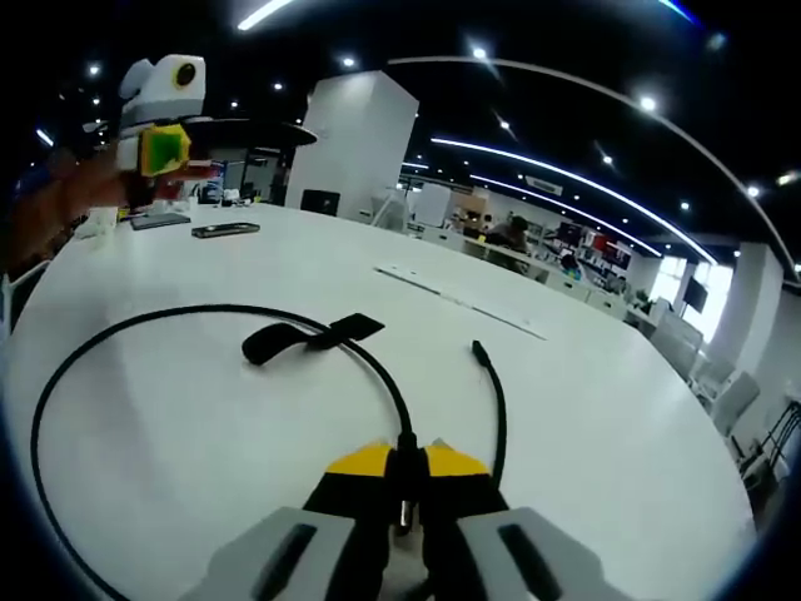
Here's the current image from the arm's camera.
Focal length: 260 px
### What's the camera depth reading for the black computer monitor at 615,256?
3.569 m

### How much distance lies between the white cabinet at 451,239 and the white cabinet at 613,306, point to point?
1.573 m

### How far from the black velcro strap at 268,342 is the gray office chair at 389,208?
2.547 m

